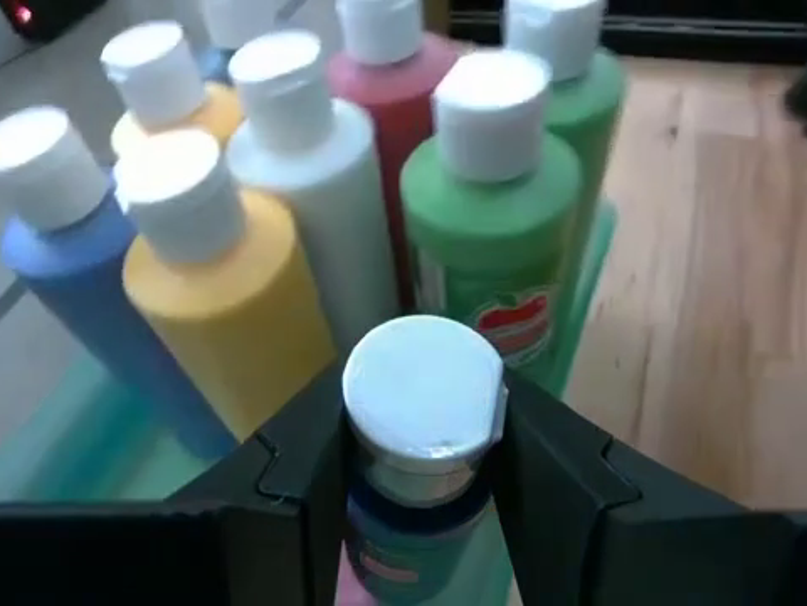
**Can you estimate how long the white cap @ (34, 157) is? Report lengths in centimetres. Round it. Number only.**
3

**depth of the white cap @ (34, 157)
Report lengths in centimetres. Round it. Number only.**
14

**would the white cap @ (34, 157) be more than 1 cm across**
Yes.

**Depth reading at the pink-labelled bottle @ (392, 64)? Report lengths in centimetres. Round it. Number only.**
18

